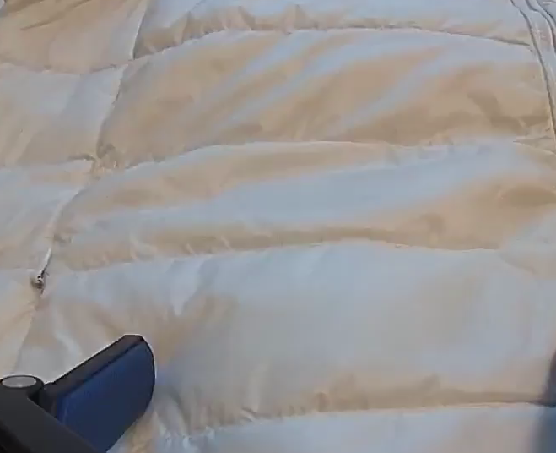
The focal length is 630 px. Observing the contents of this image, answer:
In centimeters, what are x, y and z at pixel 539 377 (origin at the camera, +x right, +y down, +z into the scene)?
(6.4, 3.8, 14.4)

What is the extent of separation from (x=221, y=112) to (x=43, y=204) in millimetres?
74

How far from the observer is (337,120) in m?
0.222

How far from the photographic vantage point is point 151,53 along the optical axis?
259 mm

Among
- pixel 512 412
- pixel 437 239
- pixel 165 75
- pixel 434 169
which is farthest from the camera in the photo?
pixel 165 75

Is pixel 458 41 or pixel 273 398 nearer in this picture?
pixel 273 398

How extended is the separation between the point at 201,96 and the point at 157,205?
5.2 centimetres

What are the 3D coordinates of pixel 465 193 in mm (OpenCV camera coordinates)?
(59, -10, 194)

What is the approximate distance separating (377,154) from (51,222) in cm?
11.5

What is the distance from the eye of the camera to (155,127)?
232 mm

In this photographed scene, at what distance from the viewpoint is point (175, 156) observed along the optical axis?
0.723 ft

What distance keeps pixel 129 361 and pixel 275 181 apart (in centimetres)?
9.2

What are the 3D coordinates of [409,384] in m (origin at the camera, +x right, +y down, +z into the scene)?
(0.031, 0.039, 0.149)

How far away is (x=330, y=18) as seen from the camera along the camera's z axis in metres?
0.253

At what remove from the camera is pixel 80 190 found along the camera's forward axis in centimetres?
21.9

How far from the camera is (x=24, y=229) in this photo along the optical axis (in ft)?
0.684

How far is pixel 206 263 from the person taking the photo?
18.7 cm

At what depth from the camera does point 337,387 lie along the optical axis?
0.499 feet

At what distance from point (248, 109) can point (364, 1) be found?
0.083 m

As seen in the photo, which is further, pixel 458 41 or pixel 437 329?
pixel 458 41

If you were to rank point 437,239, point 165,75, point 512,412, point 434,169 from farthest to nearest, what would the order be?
1. point 165,75
2. point 434,169
3. point 437,239
4. point 512,412

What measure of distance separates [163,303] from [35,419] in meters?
0.093

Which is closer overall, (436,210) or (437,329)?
(437,329)
